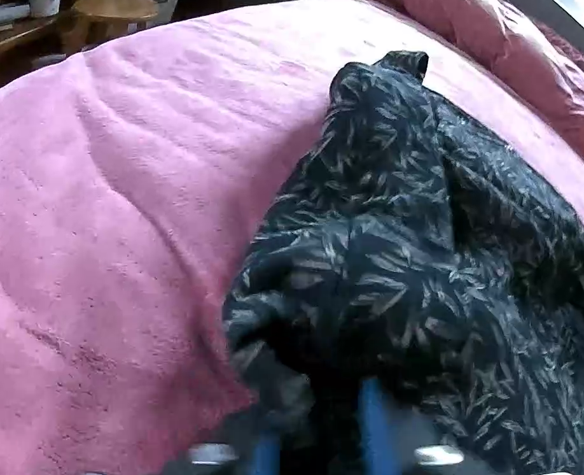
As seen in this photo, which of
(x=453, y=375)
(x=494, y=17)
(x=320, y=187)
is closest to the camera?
(x=453, y=375)

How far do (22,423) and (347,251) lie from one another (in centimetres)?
10.3

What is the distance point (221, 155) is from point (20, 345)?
0.118 metres

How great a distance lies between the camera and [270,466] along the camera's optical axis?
0.074 m

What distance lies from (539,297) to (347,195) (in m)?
0.130

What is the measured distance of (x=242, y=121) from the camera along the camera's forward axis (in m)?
0.200

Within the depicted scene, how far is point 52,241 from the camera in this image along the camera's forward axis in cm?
11.8

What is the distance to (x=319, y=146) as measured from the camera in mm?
156

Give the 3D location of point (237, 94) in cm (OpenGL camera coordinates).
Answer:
(-3.2, 8.4, -21.9)

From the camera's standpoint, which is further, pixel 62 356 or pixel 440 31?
pixel 440 31

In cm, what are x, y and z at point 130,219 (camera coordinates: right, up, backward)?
(-5.9, 0.8, -13.5)

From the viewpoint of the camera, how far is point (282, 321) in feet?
0.323

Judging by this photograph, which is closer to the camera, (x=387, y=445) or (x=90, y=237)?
(x=387, y=445)

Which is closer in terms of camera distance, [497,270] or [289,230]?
[289,230]

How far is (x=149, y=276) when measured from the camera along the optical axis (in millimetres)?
125

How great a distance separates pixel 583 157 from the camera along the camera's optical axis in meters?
0.790

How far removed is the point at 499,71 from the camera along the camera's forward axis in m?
0.799

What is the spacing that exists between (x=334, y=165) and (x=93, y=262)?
3.73 inches

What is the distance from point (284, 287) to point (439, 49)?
26.98 inches

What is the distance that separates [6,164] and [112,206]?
5.9cm

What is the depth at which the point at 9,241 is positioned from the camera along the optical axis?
0.111 meters

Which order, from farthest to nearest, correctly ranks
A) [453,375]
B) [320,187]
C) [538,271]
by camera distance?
[538,271]
[320,187]
[453,375]

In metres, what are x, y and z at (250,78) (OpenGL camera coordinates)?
(-0.028, 0.103, -0.237)
